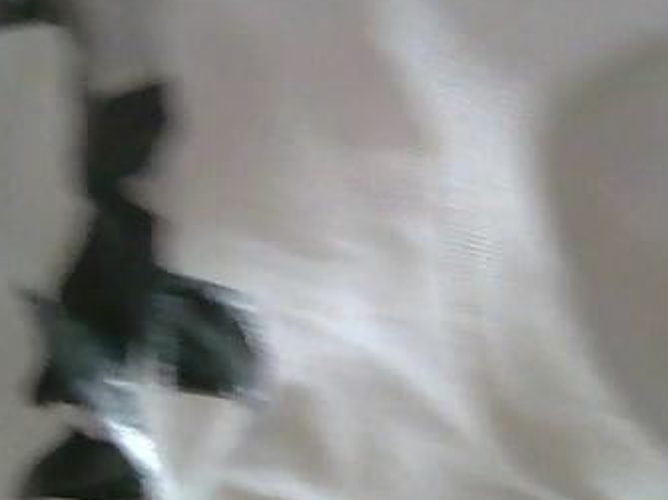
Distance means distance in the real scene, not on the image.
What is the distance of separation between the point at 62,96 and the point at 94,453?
12.3 centimetres

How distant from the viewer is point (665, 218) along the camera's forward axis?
0.494ft

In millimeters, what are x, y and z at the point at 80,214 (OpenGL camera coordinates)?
(-86, 12, -271)

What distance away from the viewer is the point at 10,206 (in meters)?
0.297

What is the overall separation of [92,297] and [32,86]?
91 mm

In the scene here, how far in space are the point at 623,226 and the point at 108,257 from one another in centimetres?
15.5

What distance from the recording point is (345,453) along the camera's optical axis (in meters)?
0.182

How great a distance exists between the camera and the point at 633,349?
0.150 metres

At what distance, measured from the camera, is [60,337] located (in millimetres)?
269

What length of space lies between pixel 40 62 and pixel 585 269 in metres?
0.219

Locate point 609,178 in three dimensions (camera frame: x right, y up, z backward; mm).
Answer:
(54, 14, -153)

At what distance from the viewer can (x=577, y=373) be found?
15.1 centimetres

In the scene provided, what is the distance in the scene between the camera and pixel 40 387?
0.916ft

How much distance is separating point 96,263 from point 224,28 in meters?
0.086

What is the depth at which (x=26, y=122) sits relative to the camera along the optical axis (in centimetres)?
29.3

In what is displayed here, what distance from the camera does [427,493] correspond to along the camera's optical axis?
0.168m

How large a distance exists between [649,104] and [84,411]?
20.0 cm

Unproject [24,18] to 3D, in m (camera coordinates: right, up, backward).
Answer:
(-0.113, 0.084, -0.296)
